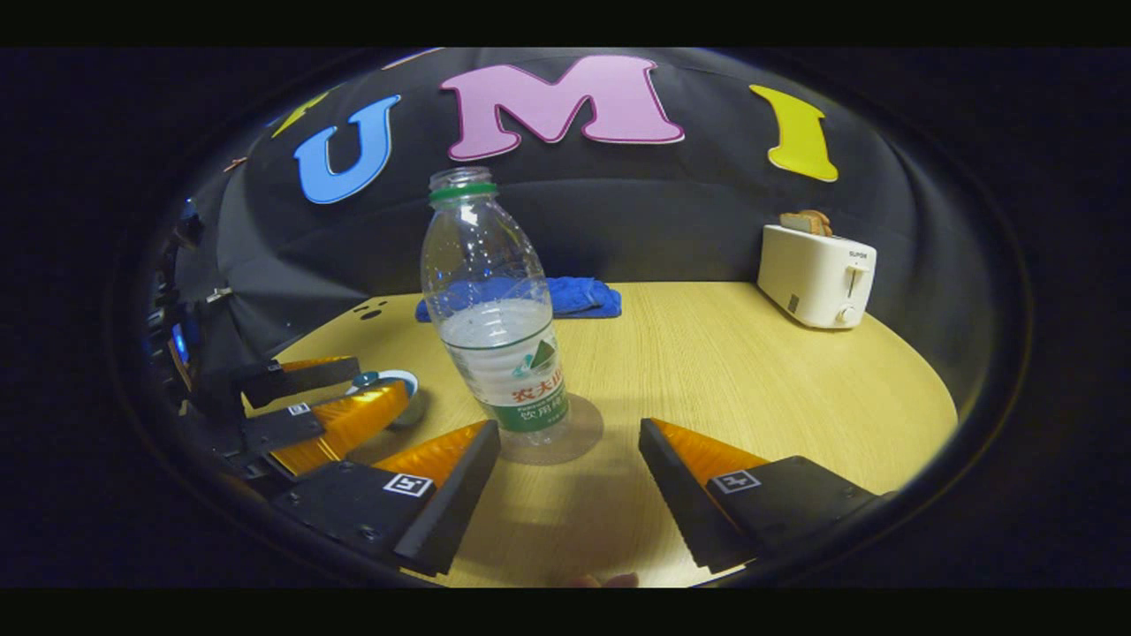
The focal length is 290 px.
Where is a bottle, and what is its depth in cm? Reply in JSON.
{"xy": [484, 288], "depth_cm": 14.1}
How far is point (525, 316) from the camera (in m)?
0.153
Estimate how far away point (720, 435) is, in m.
0.214
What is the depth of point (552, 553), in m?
0.138
